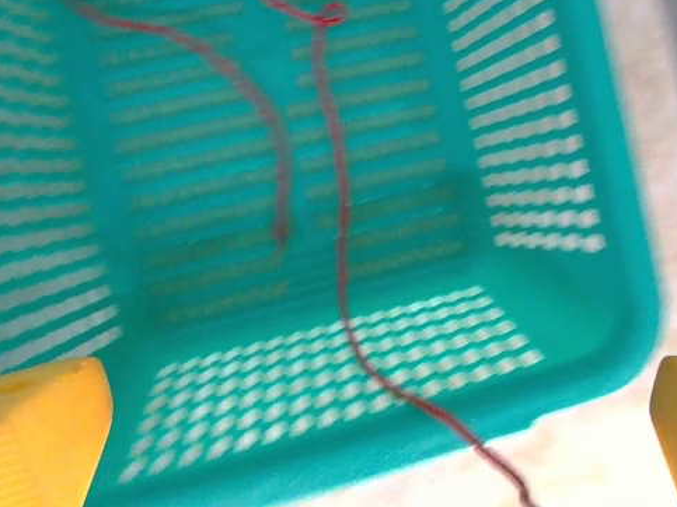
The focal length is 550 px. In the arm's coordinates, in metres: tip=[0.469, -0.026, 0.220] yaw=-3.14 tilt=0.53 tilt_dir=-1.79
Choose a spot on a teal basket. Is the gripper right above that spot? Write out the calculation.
Teal basket: pixel (103, 192)
Going straight down, the gripper lands at: (328, 269)
Gap right in the image ≈ -0.114 m
Gap up in the image ≈ 0.041 m
Image right, in the arm's axes = (cos(yaw), sin(yaw)) = (cos(-3.14), sin(-3.14)) = (-1.000, -0.002)
Image up, in the arm's axes = (-sin(yaw), cos(yaw)) = (0.002, -1.000)
Move = gap right × image right + gap up × image up = -0.114 × (-1.000, -0.002) + 0.041 × (0.002, -1.000) = (0.114, -0.041) m
New position = tip + move = (0.469, -0.026) + (0.114, -0.041) = (0.583, -0.067) m
Length of the move = √(0.114² + (-0.041)²) = 0.121 m
Lined up (within 0.02 m)? 0.121 ≥ 0.02, so no
